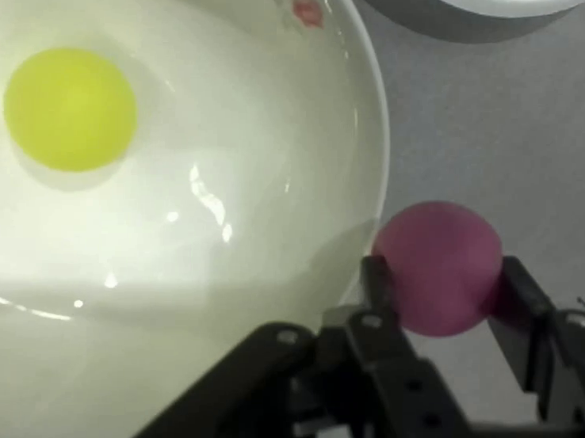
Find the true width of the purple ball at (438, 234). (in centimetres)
3.6cm
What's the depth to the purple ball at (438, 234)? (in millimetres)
163mm
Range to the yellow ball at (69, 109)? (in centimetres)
17.5cm
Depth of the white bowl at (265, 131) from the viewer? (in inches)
8.8in
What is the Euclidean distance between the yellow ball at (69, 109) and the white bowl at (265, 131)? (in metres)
0.072m
